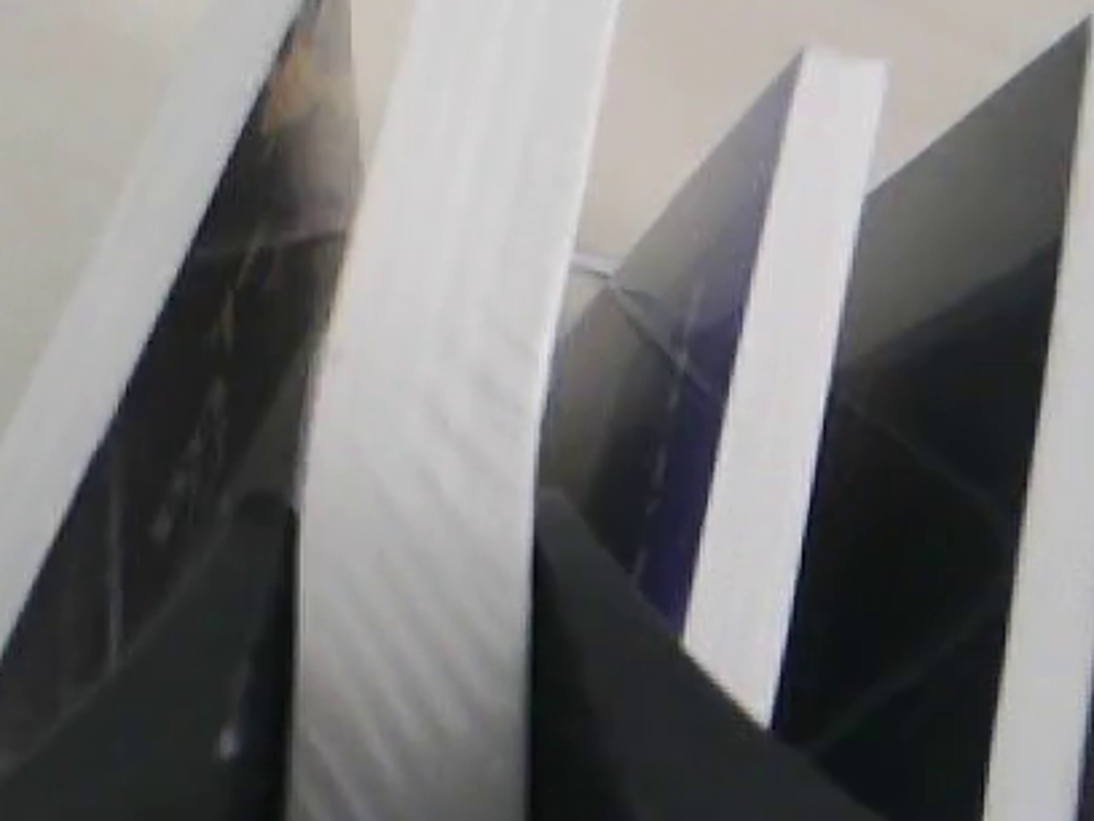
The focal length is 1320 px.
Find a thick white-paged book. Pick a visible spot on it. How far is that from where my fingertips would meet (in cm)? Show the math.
Where the fingertips would meet: pixel (400, 585), depth ≈ 12.0 cm
Thick white-paged book: pixel (430, 385), depth ≈ 9.4 cm
Forward = object depth - fingertip depth = 9.4 - 12.0 = -2.6 cm
Right of the fingertips ≈ 0.2 cm
Down from the fingertips ≈ -2.1 cm
Distance = sqrt(forward^2 + right^2 + down^2) = sqrt((-2.6)^2 + 0.2^2 + (-2.1)^2) = 3.3 cm
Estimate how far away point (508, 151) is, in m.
0.099
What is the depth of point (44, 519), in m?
0.156
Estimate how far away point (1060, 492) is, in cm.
15.8
